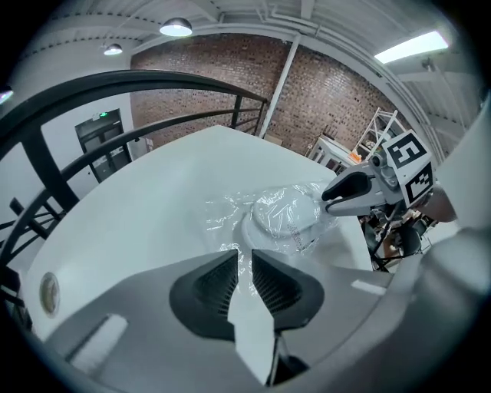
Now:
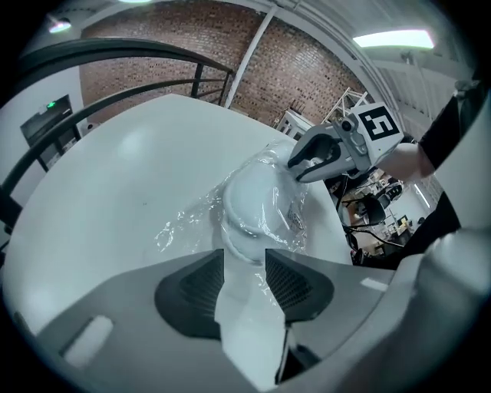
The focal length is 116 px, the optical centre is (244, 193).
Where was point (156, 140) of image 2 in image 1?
[209, 168]
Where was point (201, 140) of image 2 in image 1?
[245, 170]
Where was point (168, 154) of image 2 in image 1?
[219, 180]
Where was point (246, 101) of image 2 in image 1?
[280, 128]
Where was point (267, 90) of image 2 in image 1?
[300, 117]
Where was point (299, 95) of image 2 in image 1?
[331, 120]
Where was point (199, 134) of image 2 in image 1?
[243, 165]
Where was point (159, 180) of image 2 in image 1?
[213, 201]
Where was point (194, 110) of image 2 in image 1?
[237, 142]
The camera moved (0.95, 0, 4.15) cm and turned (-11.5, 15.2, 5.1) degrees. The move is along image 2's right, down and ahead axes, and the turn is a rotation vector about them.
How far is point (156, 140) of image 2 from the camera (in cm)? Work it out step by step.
In image 1: (209, 168)
Lens distortion: too large to triangulate
Estimated depth ≈ 17.5 cm
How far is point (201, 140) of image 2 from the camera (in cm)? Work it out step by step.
In image 1: (245, 170)
Lens distortion: too large to triangulate
Estimated depth ≈ 22.9 cm
